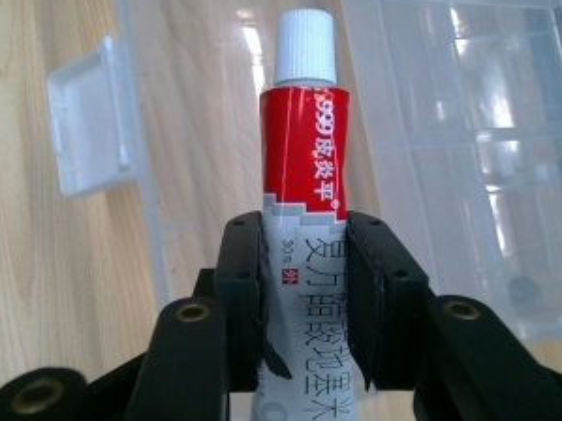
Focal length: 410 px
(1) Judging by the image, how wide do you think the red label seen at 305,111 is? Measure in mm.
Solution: I'd say 18 millimeters.
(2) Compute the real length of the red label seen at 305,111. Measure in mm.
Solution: It comes to about 26 millimeters.
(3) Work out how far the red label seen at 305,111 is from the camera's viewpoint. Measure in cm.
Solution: Somewhere near 9.3 centimeters.
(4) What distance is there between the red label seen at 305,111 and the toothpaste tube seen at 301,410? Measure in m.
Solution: 0.069 meters or so.
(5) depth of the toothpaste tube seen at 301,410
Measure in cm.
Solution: Its depth is about 9.4 centimeters.
